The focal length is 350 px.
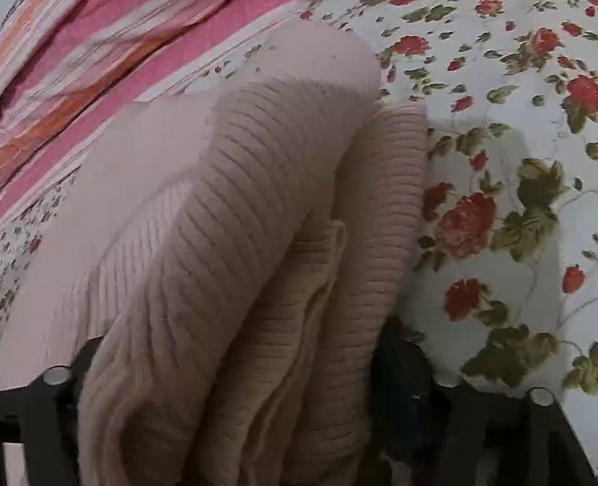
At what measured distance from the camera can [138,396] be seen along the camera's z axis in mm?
59

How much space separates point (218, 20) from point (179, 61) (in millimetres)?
60

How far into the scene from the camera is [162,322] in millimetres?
64

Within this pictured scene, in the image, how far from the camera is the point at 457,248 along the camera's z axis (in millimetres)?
104

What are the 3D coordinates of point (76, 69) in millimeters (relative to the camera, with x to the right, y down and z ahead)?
(-273, -215, 338)

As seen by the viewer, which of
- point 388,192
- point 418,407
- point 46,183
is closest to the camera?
point 418,407

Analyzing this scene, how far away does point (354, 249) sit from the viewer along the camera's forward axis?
9.6 cm

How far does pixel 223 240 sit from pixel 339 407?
52mm

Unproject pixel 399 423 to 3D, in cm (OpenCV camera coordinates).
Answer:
(2.4, 4.2, 7.2)

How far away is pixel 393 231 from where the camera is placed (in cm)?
9.9

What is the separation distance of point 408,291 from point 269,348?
51 millimetres

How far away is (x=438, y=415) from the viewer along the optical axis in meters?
0.068

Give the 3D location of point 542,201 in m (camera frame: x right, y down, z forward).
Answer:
(0.080, -0.011, 0.094)

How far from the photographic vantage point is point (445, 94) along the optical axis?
139mm

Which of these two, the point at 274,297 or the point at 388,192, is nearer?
the point at 274,297

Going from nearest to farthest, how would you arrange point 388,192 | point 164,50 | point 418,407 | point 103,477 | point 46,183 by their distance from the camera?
point 103,477, point 418,407, point 388,192, point 164,50, point 46,183

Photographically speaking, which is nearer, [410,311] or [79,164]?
[410,311]

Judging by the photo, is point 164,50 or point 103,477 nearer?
point 103,477

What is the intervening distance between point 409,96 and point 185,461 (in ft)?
0.539

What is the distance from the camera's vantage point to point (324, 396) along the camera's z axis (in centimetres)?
8.4

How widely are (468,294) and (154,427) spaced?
0.089 meters

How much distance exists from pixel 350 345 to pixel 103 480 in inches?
2.60

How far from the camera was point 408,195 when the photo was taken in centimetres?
10.3
